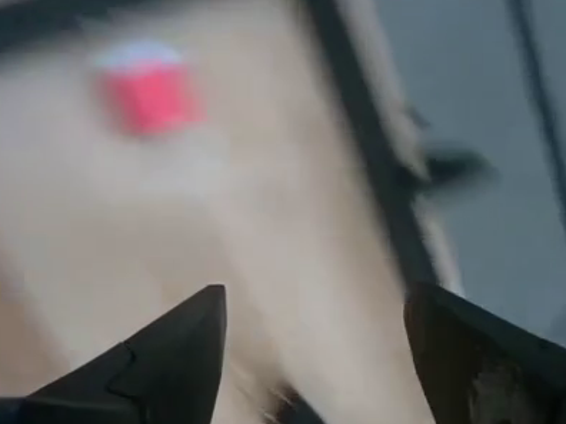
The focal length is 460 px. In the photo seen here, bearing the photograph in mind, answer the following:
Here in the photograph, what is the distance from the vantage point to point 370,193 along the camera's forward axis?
11.13 inches

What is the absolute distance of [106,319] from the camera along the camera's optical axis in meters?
0.222

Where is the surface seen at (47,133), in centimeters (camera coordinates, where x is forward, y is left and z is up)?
(20.5, 10.5, 3.5)

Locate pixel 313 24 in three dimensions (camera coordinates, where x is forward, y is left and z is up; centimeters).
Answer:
(25.8, -1.7, 10.3)

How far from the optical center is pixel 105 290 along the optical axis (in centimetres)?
22.1

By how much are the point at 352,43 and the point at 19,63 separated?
0.171 m

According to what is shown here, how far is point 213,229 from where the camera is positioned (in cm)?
24.2

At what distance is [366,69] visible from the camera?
27.1cm

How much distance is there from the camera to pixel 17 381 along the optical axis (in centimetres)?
20.7

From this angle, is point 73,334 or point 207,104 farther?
point 207,104

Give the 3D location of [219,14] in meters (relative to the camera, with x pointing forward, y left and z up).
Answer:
(0.235, 0.032, 0.099)

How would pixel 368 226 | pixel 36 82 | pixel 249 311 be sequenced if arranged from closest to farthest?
1. pixel 36 82
2. pixel 249 311
3. pixel 368 226

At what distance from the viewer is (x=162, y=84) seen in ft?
0.739

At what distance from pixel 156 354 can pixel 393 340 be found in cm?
25.5

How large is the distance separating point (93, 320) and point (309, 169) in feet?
0.452

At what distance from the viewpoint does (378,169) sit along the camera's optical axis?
0.283m

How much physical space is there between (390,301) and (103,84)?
20.8cm

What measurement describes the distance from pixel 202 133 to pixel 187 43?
1.74 inches

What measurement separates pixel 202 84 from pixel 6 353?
155 millimetres

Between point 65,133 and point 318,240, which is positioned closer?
point 65,133

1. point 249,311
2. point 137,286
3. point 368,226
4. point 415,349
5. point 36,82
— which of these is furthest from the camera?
point 368,226

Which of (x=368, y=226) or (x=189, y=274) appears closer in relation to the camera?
(x=189, y=274)

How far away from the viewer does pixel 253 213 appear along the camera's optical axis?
25.1cm
